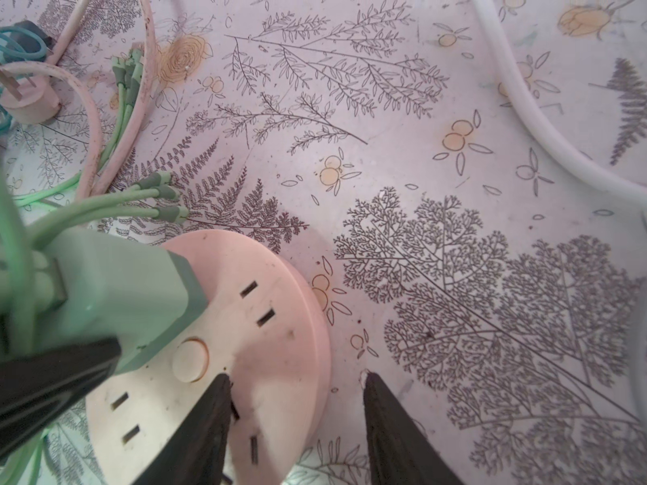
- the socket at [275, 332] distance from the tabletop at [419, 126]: 115 millimeters
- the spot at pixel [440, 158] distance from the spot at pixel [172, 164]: 156 millimeters
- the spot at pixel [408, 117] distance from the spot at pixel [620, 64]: 88 millimeters
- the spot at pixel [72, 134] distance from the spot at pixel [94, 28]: 109 millimeters
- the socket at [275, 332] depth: 95 millimeters
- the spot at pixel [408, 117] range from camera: 143 millimeters
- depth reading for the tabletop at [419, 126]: 141 millimeters
